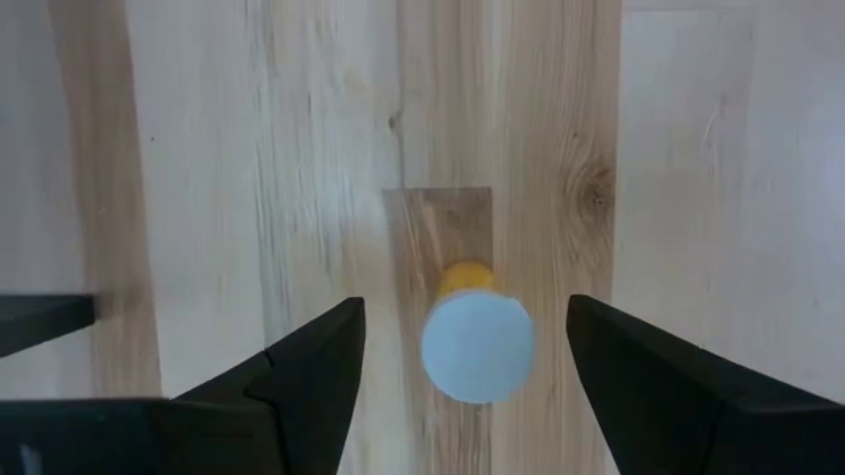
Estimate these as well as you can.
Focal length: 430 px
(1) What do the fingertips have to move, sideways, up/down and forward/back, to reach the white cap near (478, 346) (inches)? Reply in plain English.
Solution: 0.1 in to the right, 0.0 in down and 0.5 in back in the gripper frame.
